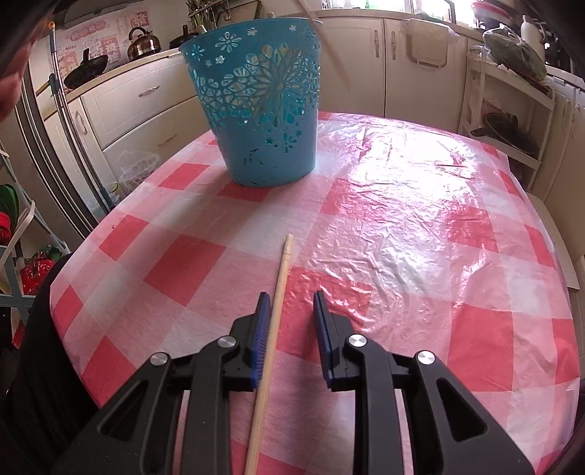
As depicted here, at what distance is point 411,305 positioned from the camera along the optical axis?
120 millimetres

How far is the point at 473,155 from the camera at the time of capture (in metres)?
0.233

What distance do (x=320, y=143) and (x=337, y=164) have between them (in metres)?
0.061

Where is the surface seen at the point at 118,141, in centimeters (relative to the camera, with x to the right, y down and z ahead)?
(-88.5, -52.3, 79.3)

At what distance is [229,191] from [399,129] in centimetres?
27.9

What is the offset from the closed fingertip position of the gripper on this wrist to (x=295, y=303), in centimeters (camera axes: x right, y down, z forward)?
(0.1, -0.1, 0.4)

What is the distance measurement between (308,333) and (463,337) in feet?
0.315

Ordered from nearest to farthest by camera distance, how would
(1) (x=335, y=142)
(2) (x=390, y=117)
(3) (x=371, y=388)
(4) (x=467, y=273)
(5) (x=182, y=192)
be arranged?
(3) (x=371, y=388) < (4) (x=467, y=273) < (5) (x=182, y=192) < (1) (x=335, y=142) < (2) (x=390, y=117)

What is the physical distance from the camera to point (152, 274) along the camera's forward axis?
0.520 ft

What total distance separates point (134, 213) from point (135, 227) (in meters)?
0.031

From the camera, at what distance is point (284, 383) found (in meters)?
0.100

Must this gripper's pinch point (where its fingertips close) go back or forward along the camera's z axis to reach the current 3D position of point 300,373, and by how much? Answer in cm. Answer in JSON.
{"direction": "back", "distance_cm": 2.5}

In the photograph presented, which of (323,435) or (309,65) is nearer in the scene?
(323,435)

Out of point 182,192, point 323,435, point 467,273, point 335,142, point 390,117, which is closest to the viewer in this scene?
point 323,435

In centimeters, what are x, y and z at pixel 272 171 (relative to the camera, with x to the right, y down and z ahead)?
(-1.9, -7.0, 20.5)

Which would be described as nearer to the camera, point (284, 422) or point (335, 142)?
point (284, 422)

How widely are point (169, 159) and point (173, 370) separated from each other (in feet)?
1.079

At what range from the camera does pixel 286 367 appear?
0.107 metres

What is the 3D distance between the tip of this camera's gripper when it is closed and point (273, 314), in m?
0.013

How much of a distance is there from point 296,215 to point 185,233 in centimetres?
10.2

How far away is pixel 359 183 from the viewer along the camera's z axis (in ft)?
0.683

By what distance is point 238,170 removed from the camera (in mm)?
212

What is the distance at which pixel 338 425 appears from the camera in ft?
0.267

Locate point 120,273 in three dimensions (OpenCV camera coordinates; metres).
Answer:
(-0.160, 0.026, 0.163)

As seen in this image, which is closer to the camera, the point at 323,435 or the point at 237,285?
the point at 323,435

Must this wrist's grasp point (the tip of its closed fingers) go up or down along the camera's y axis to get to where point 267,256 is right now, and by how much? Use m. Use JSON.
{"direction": "up", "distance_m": 0.028}

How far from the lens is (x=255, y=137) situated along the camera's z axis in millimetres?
176
